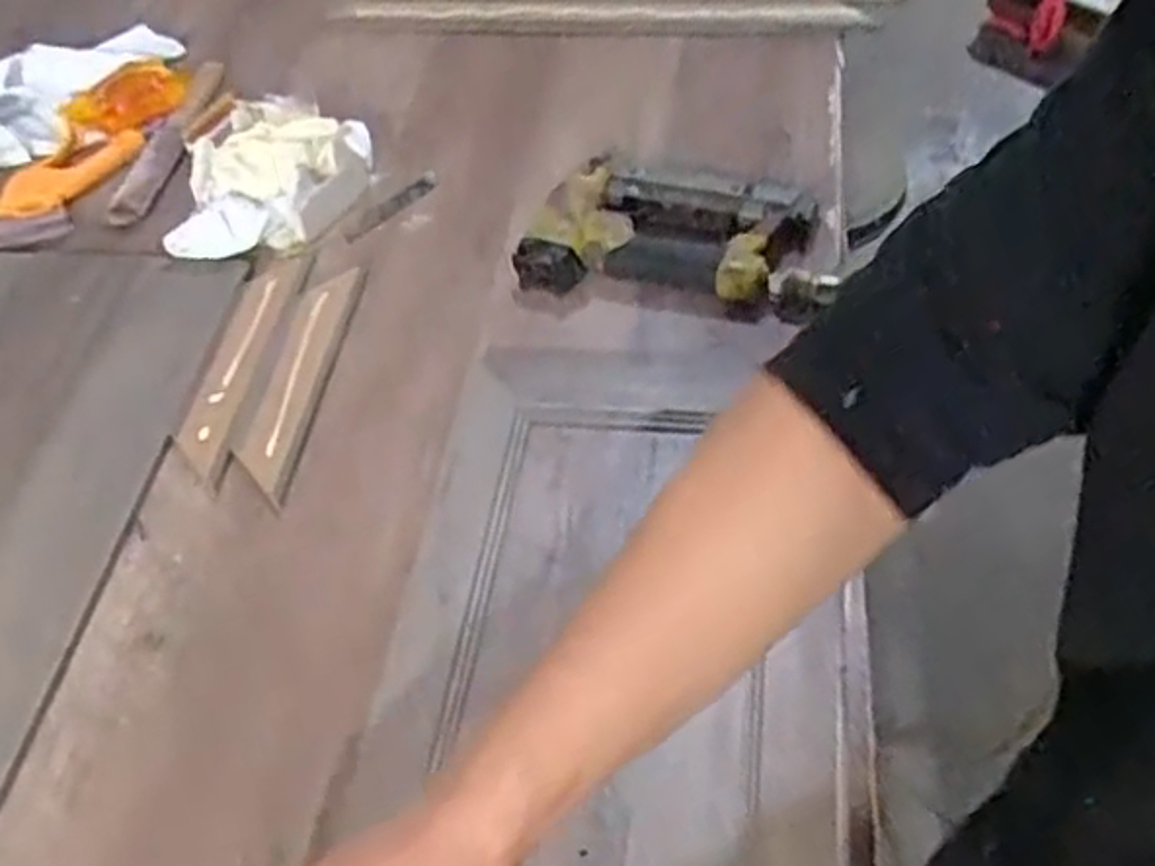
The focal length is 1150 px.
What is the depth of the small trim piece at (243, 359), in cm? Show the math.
Edges: (297, 257), (200, 478)
Real span: about 17.0 cm
Span in the image = sqrt((297 - 200)^2 + (478 - 257)^2) = 241 px
Distance = focal length * real span / span in the image = 1150 * 17.0 / 241 = 81.1 cm
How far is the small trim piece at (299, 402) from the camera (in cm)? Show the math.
Edges: (360, 267), (267, 499)
Real span: about 17.4 cm
Span in the image = sqrt((360 - 267)^2 + (499 - 267)^2) = 250 px
Distance = focal length * real span / span in the image = 1150 * 17.4 / 250 = 80.0 cm
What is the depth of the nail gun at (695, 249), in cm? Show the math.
Edges: (519, 240), (841, 283)
Real span: about 24.1 cm
Span in the image = sqrt((841 - 519)^2 + (283 - 240)^2) = 325 px
Distance = focal length * real span / span in the image = 1150 * 24.1 / 325 = 85.3 cm
